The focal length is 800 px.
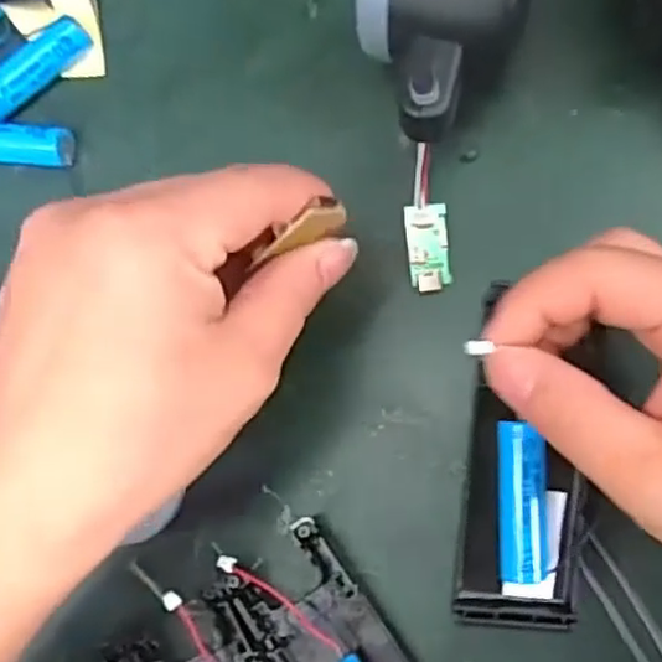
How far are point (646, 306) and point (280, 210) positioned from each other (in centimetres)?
9.7

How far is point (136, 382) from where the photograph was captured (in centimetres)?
19.0

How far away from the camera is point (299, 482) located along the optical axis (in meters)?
0.298

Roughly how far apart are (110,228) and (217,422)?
52 millimetres

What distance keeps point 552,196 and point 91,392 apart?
0.190m

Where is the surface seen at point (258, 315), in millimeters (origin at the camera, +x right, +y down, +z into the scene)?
(-18, -4, 216)

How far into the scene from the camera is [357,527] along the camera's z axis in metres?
0.293

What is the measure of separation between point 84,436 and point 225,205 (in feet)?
0.207

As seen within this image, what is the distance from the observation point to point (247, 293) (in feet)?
0.724

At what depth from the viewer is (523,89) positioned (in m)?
0.294

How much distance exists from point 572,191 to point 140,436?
7.49 inches

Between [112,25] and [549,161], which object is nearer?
[549,161]

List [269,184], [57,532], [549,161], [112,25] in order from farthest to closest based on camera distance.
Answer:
[112,25] → [549,161] → [269,184] → [57,532]

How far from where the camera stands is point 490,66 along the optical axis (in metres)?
0.271

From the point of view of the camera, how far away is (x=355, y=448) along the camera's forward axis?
29.6 cm

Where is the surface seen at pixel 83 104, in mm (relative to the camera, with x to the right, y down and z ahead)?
(-93, -87, 334)

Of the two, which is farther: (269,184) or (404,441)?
(404,441)

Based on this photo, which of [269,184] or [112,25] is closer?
[269,184]

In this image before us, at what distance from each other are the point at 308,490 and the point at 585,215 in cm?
14.8

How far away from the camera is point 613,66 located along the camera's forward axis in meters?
0.286

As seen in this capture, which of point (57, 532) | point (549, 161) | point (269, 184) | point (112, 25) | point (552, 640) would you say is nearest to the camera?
point (57, 532)

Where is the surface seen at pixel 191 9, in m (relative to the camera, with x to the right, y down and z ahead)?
(-0.051, -0.123, 0.327)

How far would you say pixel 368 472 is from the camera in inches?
11.60
